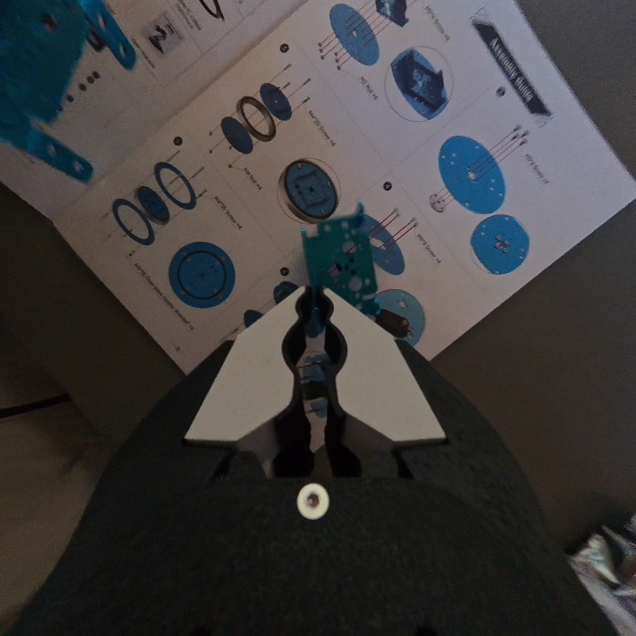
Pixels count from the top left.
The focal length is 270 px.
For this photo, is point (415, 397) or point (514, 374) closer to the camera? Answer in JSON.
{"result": "point (415, 397)"}

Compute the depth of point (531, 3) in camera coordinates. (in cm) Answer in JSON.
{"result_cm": 15}

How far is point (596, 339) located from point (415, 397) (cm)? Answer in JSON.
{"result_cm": 18}

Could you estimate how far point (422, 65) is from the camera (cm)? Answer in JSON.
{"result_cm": 15}

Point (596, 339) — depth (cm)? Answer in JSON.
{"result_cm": 17}

